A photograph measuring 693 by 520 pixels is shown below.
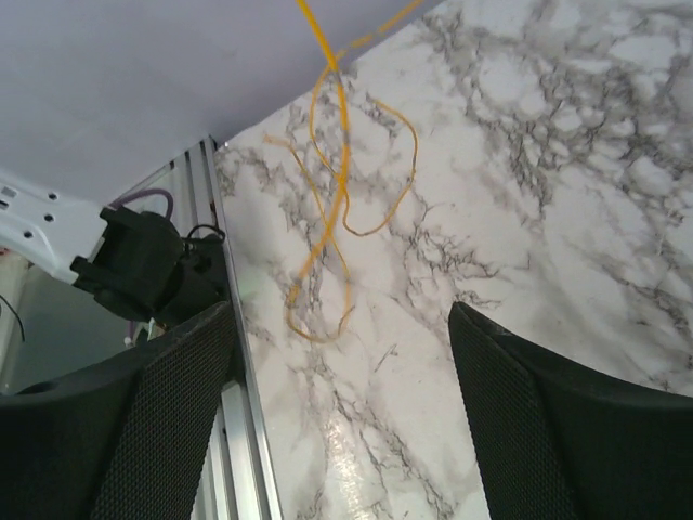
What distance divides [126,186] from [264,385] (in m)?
0.463

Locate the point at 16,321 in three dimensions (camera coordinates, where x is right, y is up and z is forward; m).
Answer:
(-0.479, -0.085, 0.607)

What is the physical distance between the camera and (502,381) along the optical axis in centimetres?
9.3

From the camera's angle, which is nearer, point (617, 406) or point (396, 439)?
point (617, 406)

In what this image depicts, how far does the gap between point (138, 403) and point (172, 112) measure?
0.618 metres

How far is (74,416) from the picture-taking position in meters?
0.058

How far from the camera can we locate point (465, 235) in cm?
37.0

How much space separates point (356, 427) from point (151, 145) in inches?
20.71

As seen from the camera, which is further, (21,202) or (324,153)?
(324,153)

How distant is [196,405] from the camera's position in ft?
0.341

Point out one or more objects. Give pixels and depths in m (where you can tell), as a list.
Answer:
- yellow wire [338,161]
- aluminium rail [252,401]: 0.380 m

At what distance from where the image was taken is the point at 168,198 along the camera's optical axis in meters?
0.590

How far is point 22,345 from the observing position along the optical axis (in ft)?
1.931

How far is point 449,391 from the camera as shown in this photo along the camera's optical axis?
31.0cm

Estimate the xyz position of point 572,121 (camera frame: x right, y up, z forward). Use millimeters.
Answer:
(202, 127, 382)

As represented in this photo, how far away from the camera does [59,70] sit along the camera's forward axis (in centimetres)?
52.5

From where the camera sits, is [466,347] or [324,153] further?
[324,153]

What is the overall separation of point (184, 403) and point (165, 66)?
580 millimetres
